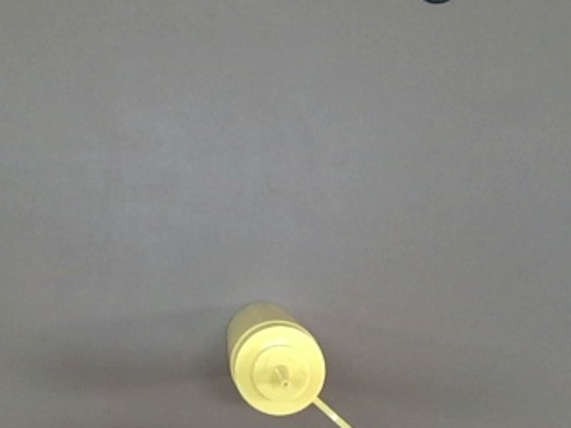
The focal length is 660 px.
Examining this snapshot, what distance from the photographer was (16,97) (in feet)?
1.923

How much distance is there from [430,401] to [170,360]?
0.794 feet

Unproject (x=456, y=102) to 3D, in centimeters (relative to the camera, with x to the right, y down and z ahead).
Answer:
(14.9, -9.7, 62.8)

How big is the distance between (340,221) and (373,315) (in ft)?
0.296

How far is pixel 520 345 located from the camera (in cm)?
62.4

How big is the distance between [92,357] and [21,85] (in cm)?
25.7

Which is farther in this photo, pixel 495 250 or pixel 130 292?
pixel 495 250

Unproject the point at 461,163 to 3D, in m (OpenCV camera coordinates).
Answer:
(0.155, -0.043, 0.626)

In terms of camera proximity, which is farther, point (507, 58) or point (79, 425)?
point (507, 58)

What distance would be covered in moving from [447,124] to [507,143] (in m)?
0.056

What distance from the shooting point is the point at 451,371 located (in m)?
0.616

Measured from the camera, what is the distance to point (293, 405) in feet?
1.419

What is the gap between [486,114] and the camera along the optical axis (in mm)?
631

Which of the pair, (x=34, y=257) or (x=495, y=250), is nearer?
(x=34, y=257)

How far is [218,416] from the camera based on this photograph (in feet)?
1.936

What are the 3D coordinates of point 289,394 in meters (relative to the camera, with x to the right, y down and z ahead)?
(0.003, 0.119, 0.428)

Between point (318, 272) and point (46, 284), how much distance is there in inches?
9.82

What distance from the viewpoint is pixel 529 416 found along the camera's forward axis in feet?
2.039

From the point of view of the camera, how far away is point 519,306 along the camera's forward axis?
62.5 centimetres

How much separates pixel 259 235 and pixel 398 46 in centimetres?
20.8

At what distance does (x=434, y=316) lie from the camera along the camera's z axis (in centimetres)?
61.7
